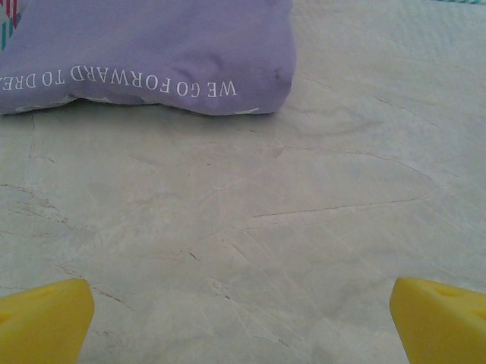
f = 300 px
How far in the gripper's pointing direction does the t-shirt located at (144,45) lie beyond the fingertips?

15.3 centimetres

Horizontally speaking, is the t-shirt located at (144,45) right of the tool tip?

no

